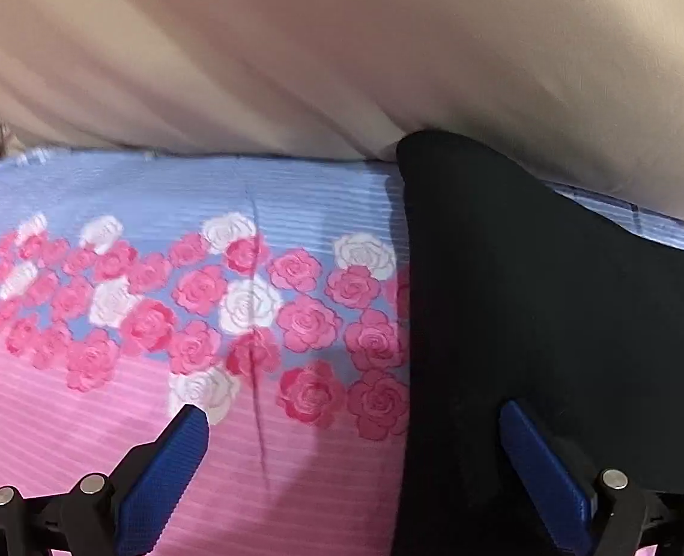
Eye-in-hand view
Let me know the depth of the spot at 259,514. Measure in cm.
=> 12.6 centimetres.
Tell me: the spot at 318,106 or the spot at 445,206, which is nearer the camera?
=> The spot at 445,206.
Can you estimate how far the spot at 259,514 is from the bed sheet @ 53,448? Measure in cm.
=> 11.4 centimetres.
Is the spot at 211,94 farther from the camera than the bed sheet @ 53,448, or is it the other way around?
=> The spot at 211,94.
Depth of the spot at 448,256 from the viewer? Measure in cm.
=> 16.5 centimetres.
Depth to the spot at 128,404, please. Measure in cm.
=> 15.4 centimetres.
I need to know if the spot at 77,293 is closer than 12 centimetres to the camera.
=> Nope.
